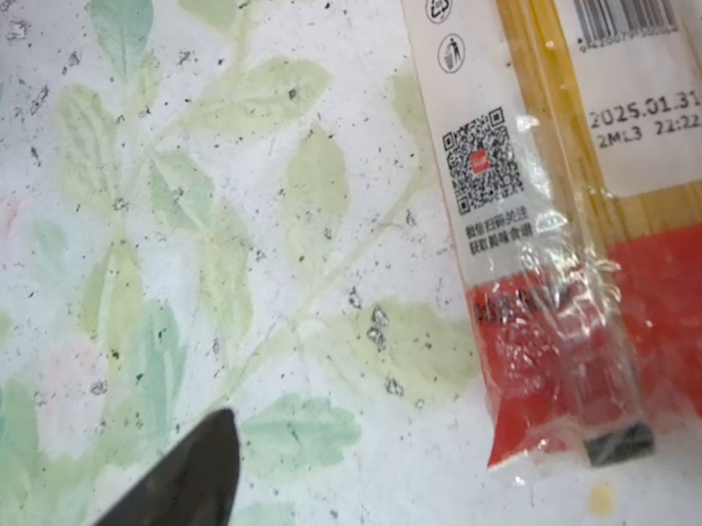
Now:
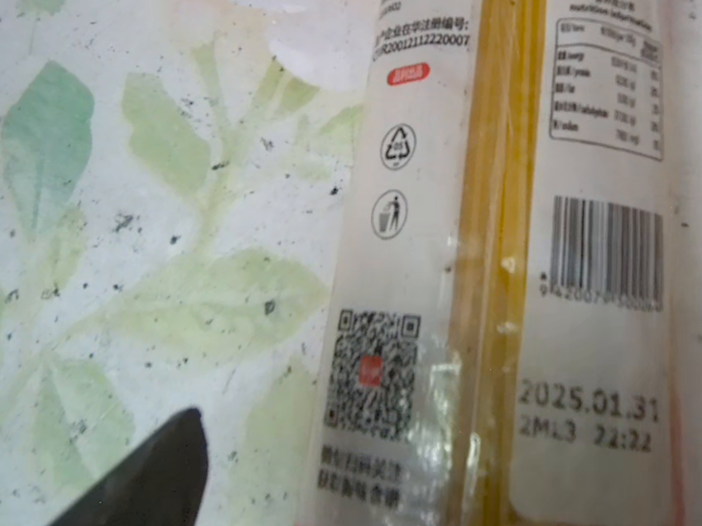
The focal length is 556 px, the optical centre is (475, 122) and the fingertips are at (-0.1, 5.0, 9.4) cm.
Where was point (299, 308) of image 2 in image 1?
[313, 90]
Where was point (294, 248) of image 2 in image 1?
[304, 51]
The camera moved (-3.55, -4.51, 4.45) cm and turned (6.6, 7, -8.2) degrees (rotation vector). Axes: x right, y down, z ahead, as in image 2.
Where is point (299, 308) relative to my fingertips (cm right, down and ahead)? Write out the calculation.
Same point in image 1: (313, 90)
Lens distortion: small, but non-square pixels can throw off triangulation
Depth ≈ 15.1 cm
Right of the camera ≈ -4.8 cm
Down from the camera ≈ 4.7 cm
Offset = (right, down, depth) − fingertips = (-4.8, 4.7, 15.1) − (-0.1, 5.0, 9.4) = (-4.7, -0.3, 5.7) cm
Is that point where the fingertips would close? no
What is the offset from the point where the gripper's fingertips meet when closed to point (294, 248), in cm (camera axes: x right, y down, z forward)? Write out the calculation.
Same point in image 1: (304, 51)
Lens distortion: small, but non-square pixels can throw off triangulation
Depth ≈ 15.6 cm
Right of the camera ≈ -5.1 cm
Down from the camera ≈ 3.3 cm
Offset = (right, down, depth) − fingertips = (-5.1, 3.3, 15.6) − (-0.1, 5.0, 9.4) = (-5.0, -1.7, 6.2) cm
Is that point where the fingertips would close? no
